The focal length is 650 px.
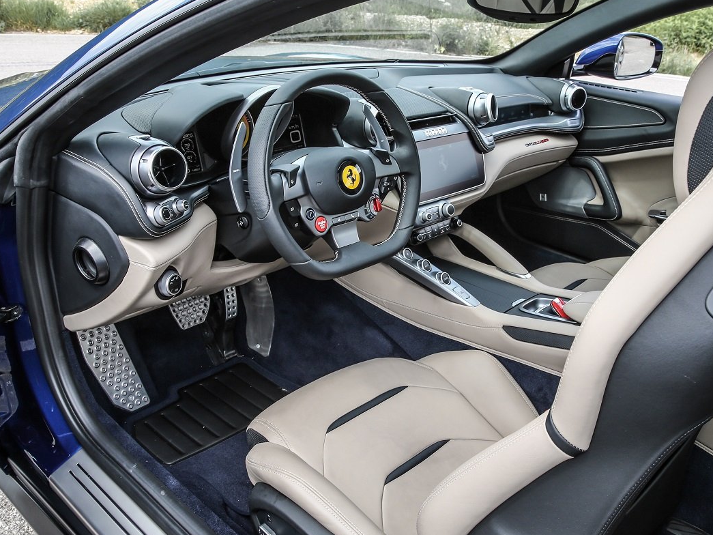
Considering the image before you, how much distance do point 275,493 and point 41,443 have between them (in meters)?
0.68

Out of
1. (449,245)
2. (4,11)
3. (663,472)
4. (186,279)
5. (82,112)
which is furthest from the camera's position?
(4,11)

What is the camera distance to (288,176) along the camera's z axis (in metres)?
1.55

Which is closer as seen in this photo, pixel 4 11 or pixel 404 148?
pixel 404 148

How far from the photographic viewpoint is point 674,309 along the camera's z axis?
0.76m

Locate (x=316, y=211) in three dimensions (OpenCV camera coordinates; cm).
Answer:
(-9, -13, 158)

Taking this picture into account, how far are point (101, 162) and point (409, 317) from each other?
1.13 meters

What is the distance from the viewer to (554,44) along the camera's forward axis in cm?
278

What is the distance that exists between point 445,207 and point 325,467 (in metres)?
1.14

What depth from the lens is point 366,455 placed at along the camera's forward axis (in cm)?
145

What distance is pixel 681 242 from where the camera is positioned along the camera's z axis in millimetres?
767

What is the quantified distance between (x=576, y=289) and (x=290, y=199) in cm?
120

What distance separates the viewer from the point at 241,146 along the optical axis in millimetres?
1575

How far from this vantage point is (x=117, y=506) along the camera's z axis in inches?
57.8

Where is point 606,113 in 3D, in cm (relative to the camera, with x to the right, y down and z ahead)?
(108, -67, 275)

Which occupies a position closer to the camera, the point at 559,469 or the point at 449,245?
the point at 559,469

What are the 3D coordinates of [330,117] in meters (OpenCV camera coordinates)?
(-0.07, -0.43, 1.89)

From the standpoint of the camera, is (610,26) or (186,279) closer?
(186,279)

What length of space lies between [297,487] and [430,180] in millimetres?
1266

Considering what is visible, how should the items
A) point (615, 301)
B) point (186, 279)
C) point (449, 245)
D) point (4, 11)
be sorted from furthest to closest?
point (4, 11), point (449, 245), point (186, 279), point (615, 301)

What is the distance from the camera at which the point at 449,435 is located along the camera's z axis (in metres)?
1.53

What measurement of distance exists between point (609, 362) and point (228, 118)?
122cm

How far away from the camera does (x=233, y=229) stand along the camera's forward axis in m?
1.72
